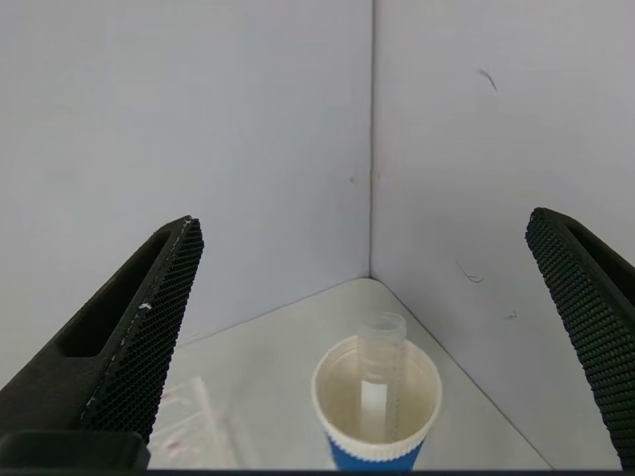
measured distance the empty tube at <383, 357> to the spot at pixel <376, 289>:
175 millimetres
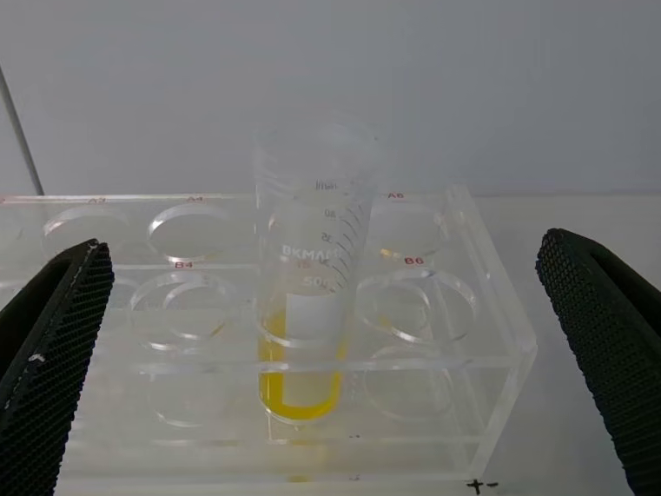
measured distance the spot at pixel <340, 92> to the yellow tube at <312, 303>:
175 millimetres
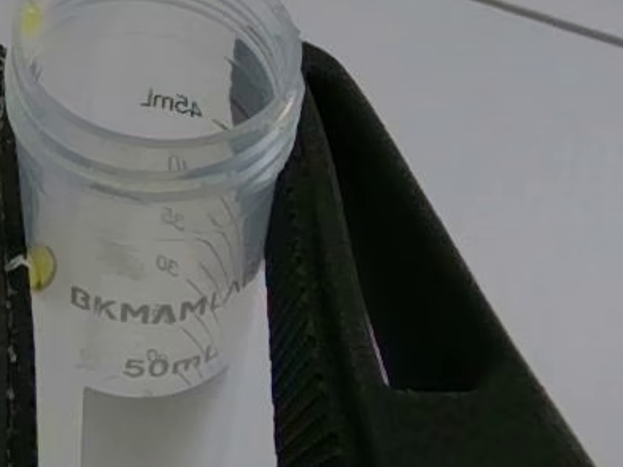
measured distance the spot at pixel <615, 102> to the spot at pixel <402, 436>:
364 millimetres
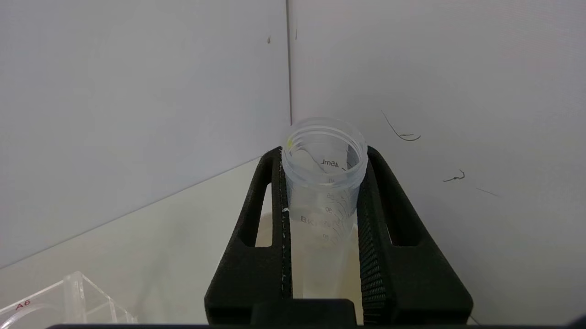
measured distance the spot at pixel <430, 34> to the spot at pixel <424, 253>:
116 millimetres
